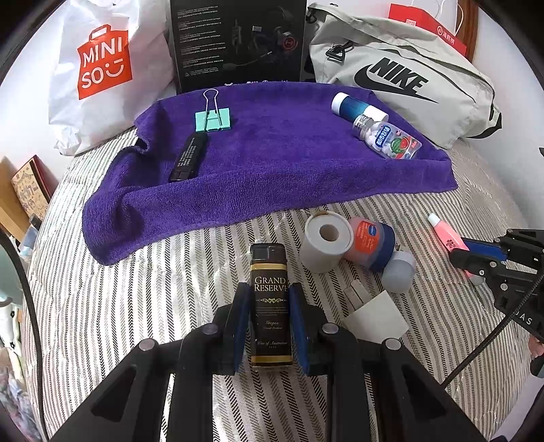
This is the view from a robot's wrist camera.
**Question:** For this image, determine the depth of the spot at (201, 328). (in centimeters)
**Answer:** 7.8

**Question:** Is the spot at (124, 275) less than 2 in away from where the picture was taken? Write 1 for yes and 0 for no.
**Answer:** 0

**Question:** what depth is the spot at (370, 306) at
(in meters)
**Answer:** 0.097

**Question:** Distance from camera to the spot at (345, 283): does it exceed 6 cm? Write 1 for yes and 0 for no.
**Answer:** 1

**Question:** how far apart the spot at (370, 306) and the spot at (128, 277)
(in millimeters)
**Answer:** 161

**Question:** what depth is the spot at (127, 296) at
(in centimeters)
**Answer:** 12.0

